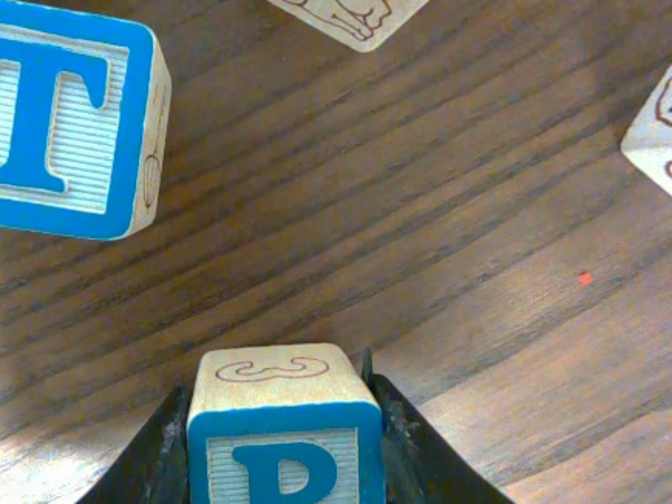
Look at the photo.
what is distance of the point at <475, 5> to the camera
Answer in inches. 4.2 inches.
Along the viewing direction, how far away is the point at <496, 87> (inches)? 4.3 inches.
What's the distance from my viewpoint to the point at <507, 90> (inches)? 4.4 inches.
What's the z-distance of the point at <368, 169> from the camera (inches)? 4.1 inches.
